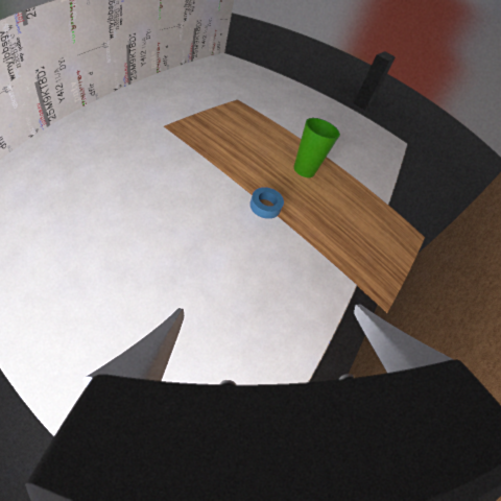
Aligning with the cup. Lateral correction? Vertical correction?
0.104 m right, 0.120 m up.
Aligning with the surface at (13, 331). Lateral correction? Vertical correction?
0.340 m left, 0.112 m down.
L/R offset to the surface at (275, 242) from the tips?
0.028 m right.
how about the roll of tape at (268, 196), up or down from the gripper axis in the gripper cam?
Up.
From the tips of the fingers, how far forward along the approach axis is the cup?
Approx. 0.369 m.
